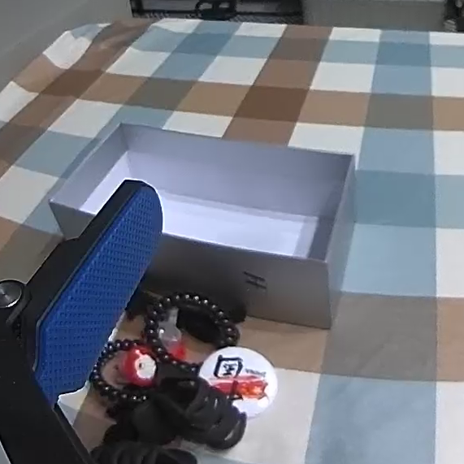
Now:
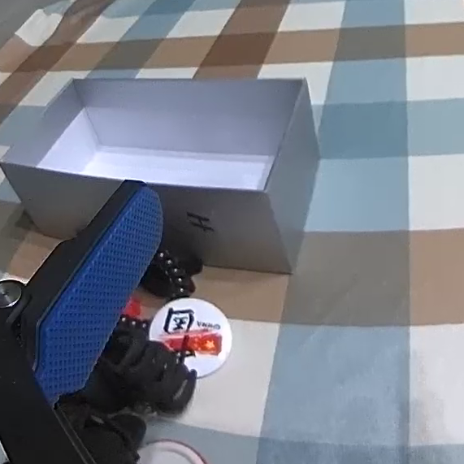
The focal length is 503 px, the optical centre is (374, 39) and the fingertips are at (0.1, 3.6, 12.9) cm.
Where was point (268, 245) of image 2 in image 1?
[314, 305]
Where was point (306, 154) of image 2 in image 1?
[346, 220]
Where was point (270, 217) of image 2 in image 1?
[324, 284]
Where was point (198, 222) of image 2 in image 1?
[253, 280]
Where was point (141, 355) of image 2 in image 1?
[203, 400]
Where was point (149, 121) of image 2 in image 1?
[192, 171]
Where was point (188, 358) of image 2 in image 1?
[236, 401]
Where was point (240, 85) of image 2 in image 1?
[286, 152]
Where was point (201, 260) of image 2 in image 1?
[246, 310]
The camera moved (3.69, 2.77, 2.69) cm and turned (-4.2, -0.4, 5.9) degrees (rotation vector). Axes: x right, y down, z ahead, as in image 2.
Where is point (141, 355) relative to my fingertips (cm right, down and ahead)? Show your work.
Same point in image 1: (203, 400)
Lens distortion: too large to triangulate
Depth ~ 16.0 cm
Right of the camera ~ -9.6 cm
Down from the camera ~ 13.0 cm
From the fingertips = (right, down, depth) - fingertips = (-9.6, 13.0, 16.0) - (0.1, 3.6, 12.9) = (-9.7, 9.4, 3.1) cm
Between the fingers? no
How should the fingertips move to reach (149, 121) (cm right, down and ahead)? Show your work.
Same point in image 1: (192, 171)
Lens distortion: too large to triangulate
Depth ~ 32.3 cm
Right of the camera ~ -15.8 cm
Down from the camera ~ 5.7 cm
From the fingertips = (right, down, depth) - fingertips = (-15.8, 5.7, 32.3) - (0.1, 3.6, 12.9) = (-15.9, 2.1, 19.4) cm
Between the fingers? no
